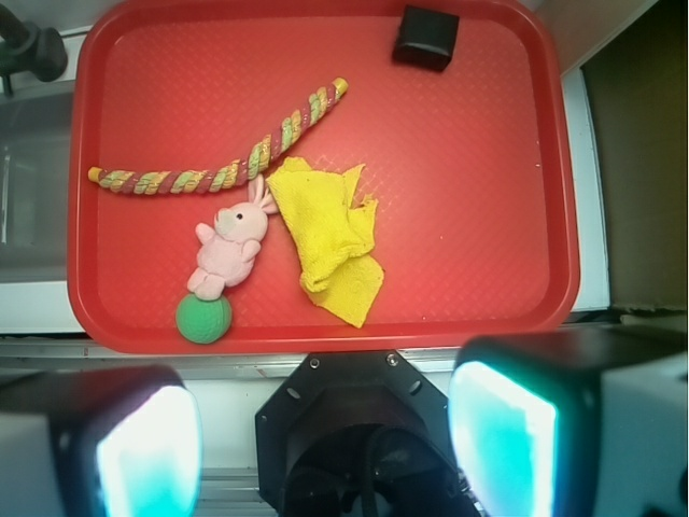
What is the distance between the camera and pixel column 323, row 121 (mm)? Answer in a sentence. Looking through the camera, pixel column 323, row 121 is about 298 millimeters away.
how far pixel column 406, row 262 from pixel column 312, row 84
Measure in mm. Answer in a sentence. The straight-line distance between pixel column 406, row 262 and pixel column 312, row 84 is 171 millimeters.
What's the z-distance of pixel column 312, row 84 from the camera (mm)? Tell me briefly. The depth at pixel column 312, row 84 is 300 millimeters.
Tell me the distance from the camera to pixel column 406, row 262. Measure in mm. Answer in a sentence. Pixel column 406, row 262 has a depth from the camera of 293 millimeters.
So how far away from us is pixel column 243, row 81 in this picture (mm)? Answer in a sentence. Pixel column 243, row 81 lies at roughly 299 millimeters from the camera.
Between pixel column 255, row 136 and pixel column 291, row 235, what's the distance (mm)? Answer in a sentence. As the crow flies, pixel column 255, row 136 to pixel column 291, row 235 is 90 millimeters.
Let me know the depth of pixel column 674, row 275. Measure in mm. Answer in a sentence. The range from the camera to pixel column 674, row 275 is 246 millimeters.
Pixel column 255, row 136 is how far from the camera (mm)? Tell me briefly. The depth of pixel column 255, row 136 is 297 millimeters.
